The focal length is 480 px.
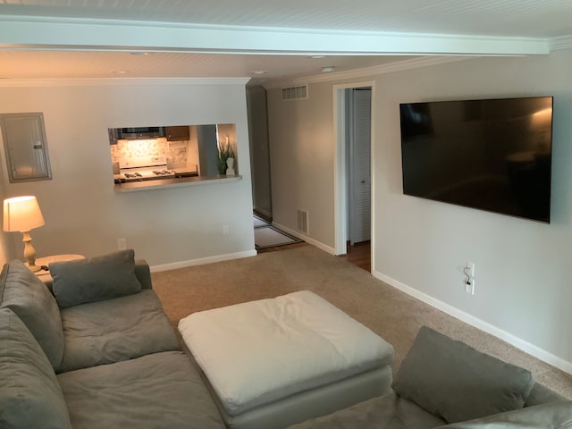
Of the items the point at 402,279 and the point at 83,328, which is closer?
the point at 83,328

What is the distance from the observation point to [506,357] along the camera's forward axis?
3383 mm

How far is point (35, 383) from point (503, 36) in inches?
118

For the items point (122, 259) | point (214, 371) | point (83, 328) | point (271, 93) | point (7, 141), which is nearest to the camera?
point (214, 371)

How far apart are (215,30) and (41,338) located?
5.94 ft

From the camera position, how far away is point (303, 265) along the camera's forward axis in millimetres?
5480

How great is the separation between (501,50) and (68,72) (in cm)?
343

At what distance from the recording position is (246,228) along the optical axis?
19.1 feet

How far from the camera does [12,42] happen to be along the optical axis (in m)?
1.81

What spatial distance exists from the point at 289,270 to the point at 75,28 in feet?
12.5

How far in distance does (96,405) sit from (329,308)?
5.04 ft

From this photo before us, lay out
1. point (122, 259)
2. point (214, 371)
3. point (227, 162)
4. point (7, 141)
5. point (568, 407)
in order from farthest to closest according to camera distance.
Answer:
point (227, 162) → point (7, 141) → point (122, 259) → point (214, 371) → point (568, 407)

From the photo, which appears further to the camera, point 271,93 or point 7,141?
point 271,93

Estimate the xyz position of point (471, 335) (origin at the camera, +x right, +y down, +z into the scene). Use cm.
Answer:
(145, 95, 372)

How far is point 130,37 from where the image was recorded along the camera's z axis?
197 cm

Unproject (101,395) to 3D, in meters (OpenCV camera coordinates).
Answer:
(-0.87, 0.85, 2.24)

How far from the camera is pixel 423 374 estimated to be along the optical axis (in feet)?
6.77

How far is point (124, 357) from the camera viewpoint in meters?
2.67

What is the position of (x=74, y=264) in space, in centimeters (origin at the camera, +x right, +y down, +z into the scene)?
(-149, 36, 336)

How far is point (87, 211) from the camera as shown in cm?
498

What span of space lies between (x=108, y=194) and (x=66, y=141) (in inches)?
26.3

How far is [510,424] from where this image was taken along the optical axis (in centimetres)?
142

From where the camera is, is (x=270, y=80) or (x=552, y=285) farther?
(x=270, y=80)
